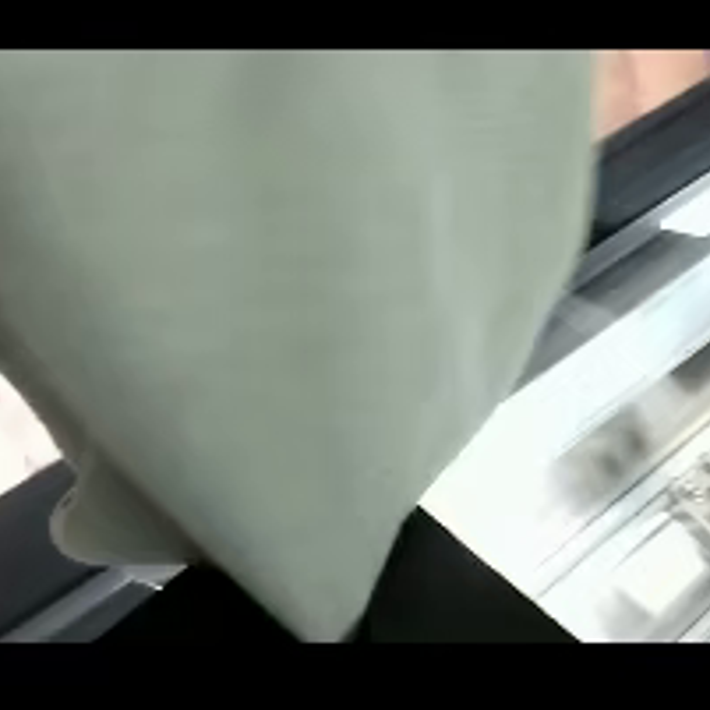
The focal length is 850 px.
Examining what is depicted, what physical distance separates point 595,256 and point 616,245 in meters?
0.01

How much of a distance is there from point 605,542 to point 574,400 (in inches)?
3.97

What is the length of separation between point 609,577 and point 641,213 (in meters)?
0.19

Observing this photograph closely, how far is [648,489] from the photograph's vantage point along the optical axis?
42.8cm

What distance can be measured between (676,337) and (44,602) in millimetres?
300

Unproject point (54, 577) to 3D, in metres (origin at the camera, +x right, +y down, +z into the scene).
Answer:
(-0.102, 0.076, 0.286)

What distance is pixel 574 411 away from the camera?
381mm

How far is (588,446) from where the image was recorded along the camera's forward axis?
0.41 meters

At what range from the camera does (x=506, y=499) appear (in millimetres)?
386

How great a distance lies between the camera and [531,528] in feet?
1.33

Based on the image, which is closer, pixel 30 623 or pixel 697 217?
pixel 30 623

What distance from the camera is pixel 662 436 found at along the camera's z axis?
0.43 metres

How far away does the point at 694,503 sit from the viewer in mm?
422

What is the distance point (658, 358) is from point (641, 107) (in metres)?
0.12

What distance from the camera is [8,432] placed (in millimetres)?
262

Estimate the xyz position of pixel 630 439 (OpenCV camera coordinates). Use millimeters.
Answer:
(134, 41, 417)

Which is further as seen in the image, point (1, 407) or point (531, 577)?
point (531, 577)

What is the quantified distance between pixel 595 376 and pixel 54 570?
0.24 meters

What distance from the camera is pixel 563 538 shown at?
42.2cm

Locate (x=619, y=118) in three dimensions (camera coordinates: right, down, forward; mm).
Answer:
(113, -101, 366)
